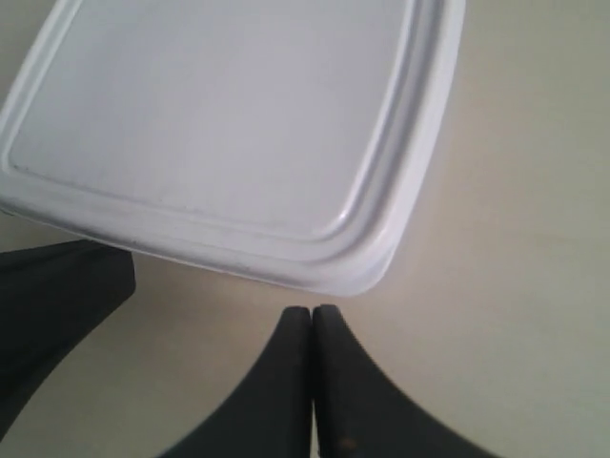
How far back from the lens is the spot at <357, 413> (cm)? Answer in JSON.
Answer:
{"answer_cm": 7.1}
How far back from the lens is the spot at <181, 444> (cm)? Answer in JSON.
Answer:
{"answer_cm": 6.5}
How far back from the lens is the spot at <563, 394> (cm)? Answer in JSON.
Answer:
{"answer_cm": 15.5}
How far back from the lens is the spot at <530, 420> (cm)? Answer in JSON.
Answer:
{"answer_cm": 15.6}
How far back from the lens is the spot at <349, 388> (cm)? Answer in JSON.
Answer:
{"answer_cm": 7.9}
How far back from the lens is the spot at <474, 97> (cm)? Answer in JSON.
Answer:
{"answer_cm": 20.3}
